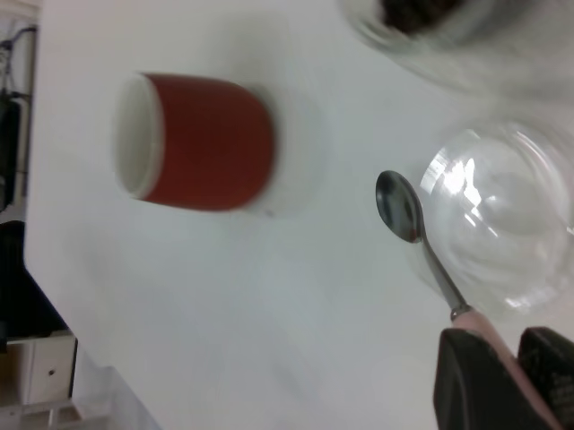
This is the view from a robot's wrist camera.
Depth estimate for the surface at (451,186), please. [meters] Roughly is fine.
roughly 0.27 m
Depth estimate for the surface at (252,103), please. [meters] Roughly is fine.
roughly 0.38 m
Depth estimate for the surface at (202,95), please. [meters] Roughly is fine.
roughly 0.34 m
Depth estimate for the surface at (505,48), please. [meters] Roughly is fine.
roughly 0.24 m
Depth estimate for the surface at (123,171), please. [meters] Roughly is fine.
roughly 0.37 m
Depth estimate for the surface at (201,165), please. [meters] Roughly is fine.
roughly 0.34 m
